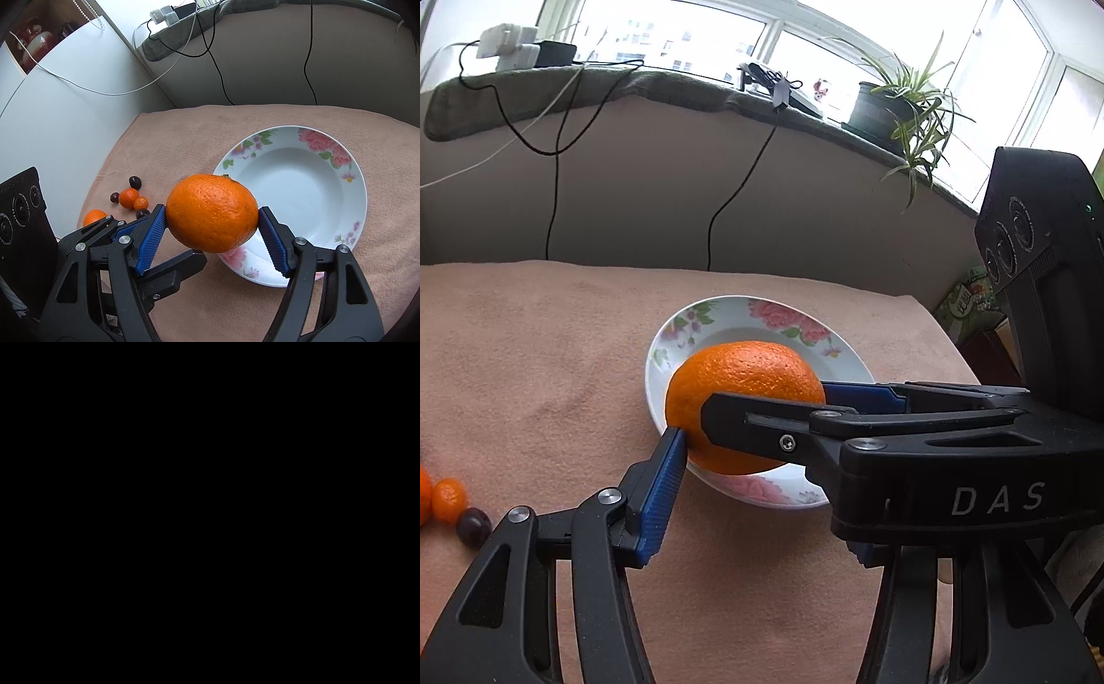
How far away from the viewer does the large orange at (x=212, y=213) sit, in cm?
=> 9 centimeters
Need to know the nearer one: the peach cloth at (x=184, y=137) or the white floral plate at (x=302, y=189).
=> the white floral plate
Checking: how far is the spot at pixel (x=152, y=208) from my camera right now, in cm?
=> 25 centimeters
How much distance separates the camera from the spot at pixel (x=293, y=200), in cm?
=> 16 centimeters
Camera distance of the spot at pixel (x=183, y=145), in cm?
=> 29 centimeters
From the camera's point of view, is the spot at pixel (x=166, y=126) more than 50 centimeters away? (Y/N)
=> N
